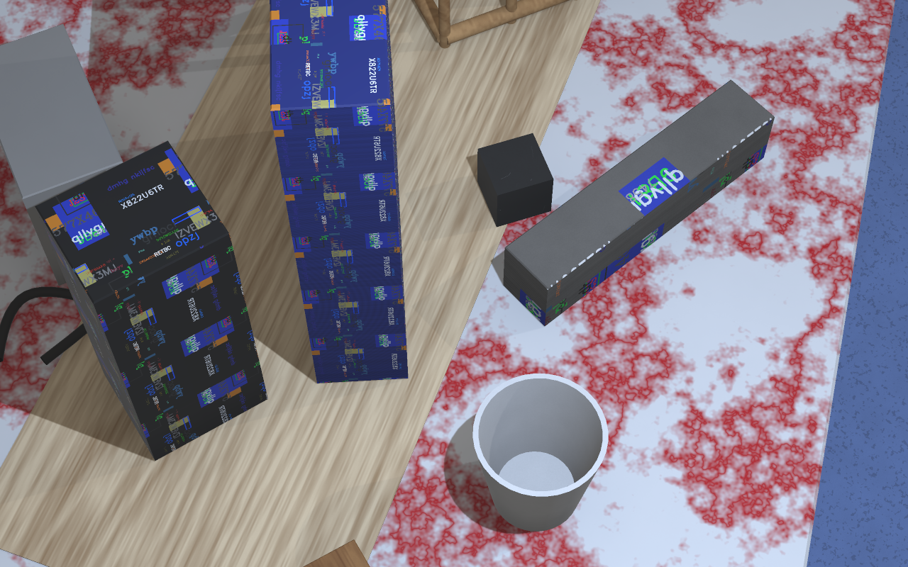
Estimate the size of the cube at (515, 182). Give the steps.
Actual size ≈ 5.0 cm
Edge pixels: (503, 141), (526, 217)
Size in the image = sqrt((526 - 503)^2 + (217 - 141)^2) = 79 px
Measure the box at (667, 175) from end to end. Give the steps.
Actual size ≈ 19.5 cm
Edge pixels: (513, 295), (760, 104)
Size in the image = sqrt((760 - 513)^2 + (295 - 104)^2) = 312 px
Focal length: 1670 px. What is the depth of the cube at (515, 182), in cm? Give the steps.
Depth = focal length * actual size / size in the image = 1670 * 5.0 / 79 = 105.7 cm
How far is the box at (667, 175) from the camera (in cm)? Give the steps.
Depth = focal length * actual size / size in the image = 1670 * 19.5 / 312 = 104.4 cm
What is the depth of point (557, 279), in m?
0.97
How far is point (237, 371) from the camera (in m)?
0.94
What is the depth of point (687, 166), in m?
1.01
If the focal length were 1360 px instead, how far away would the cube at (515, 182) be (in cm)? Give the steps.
Depth = focal length * actual size / size in the image = 1360 * 5.0 / 79 = 86.1 cm
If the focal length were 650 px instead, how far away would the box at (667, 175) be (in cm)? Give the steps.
Depth = focal length * actual size / size in the image = 650 * 19.5 / 312 = 40.6 cm
